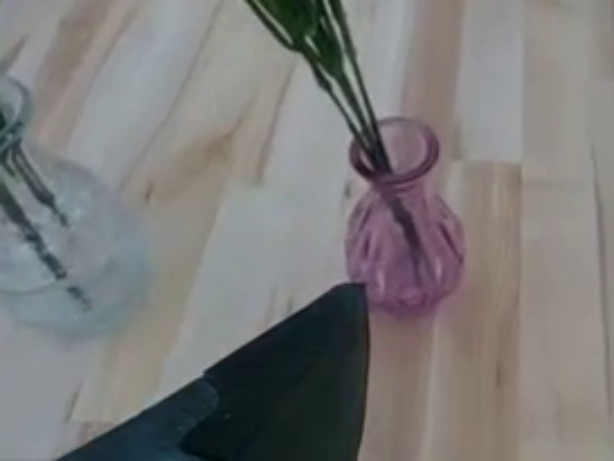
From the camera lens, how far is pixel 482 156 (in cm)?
44.2

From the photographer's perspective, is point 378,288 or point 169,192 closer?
point 378,288

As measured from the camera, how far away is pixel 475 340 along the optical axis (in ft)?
1.215

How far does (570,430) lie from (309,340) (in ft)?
0.958

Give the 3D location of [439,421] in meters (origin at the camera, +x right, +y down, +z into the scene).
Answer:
(0.064, 0.092, 0.350)

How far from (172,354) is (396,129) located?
6.71 inches

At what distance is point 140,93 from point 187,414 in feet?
1.547

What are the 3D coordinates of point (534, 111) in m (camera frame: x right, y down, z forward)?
(0.148, -0.078, 0.458)

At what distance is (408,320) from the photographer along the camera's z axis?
384 millimetres

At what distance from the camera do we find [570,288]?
0.378 m

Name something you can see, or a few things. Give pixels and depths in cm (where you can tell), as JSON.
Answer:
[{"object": "clear vase", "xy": [32, 241]}, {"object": "pink vase", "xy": [401, 221], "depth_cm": 33.2}]

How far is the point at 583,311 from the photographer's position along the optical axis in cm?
36.9

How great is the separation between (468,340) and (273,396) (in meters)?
0.314

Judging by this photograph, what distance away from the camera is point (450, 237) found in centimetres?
35.3

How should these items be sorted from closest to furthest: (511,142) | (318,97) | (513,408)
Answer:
(513,408), (511,142), (318,97)

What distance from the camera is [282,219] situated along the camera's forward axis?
1.433ft

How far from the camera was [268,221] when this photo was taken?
1.434 feet

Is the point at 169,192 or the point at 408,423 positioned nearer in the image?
the point at 408,423
